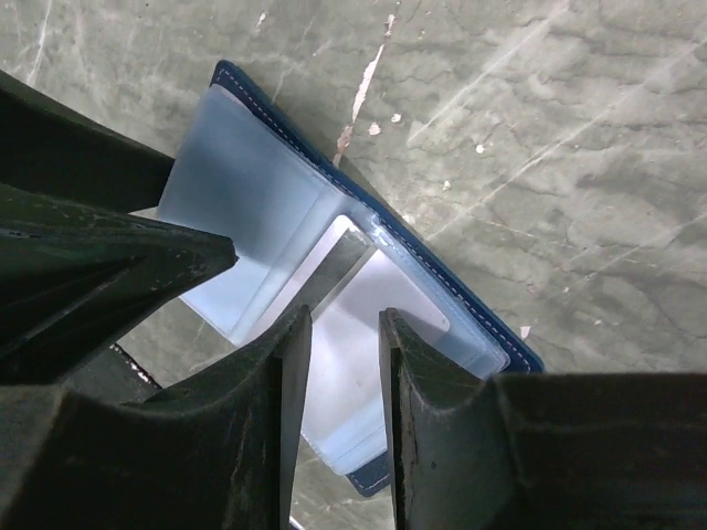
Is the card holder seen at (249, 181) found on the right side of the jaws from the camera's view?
no
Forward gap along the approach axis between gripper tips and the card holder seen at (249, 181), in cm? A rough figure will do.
4
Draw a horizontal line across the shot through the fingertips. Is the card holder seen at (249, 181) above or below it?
above
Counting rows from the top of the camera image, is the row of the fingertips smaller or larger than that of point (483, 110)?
larger
